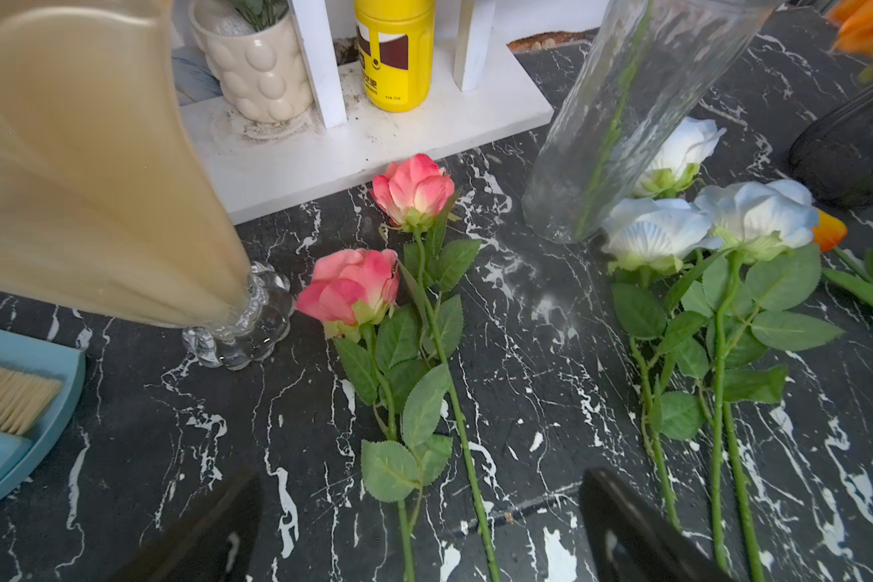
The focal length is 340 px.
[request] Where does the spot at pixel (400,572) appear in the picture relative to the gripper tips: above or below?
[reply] Below.
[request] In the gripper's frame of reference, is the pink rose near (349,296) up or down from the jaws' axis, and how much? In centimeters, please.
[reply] Down: 2.8 cm.
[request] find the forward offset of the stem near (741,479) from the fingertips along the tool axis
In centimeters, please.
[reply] About 10.2 cm.
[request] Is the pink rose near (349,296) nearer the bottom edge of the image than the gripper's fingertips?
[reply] No.
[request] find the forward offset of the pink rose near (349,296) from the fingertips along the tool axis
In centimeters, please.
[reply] About 16.4 cm.
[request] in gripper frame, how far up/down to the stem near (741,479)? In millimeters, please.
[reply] Down: 138 mm.
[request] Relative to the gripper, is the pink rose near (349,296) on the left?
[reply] Yes.
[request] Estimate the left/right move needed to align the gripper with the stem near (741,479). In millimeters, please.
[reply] Right: 234 mm.
